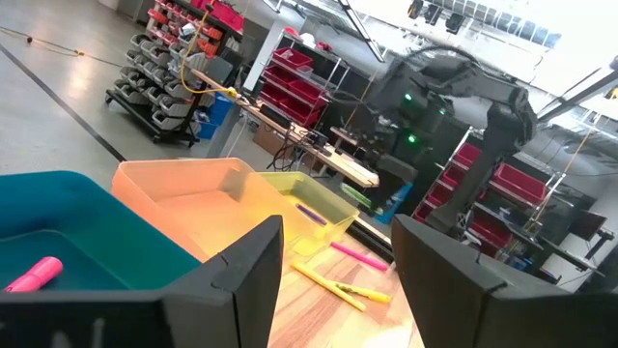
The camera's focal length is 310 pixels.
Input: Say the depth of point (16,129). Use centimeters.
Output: In this image, the depth of point (16,129) is roughly 202.5cm.
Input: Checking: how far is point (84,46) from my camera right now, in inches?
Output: Point (84,46) lies at roughly 154.6in from the camera.
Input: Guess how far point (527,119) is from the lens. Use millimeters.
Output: Looking through the camera, point (527,119) is about 604mm away.
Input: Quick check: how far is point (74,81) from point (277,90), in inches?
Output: Between point (74,81) and point (277,90), the distance is 113.0in.
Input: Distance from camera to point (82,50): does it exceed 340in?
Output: No.
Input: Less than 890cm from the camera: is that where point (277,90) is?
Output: Yes.
